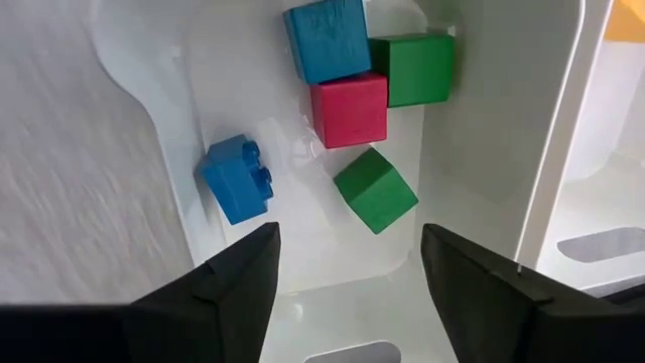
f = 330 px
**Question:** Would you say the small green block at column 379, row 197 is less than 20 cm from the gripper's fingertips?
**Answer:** yes

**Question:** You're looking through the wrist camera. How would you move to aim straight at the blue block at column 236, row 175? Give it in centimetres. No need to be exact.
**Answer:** 5 cm to the left and 1 cm up

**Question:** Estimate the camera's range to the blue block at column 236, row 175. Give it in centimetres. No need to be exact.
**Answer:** about 15 cm

